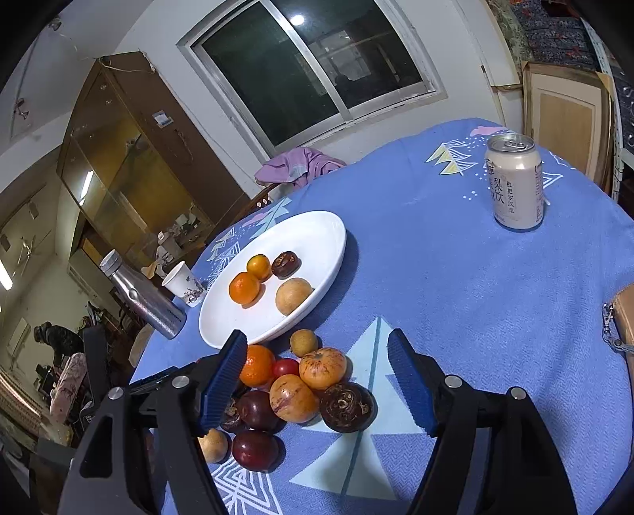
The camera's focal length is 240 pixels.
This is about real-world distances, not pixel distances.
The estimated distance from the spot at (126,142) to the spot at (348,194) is 1.347m.
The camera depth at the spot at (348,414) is 0.152m.
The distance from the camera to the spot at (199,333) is 0.385m.
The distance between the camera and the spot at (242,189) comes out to 1.516m.
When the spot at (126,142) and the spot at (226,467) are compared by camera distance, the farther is the spot at (126,142).
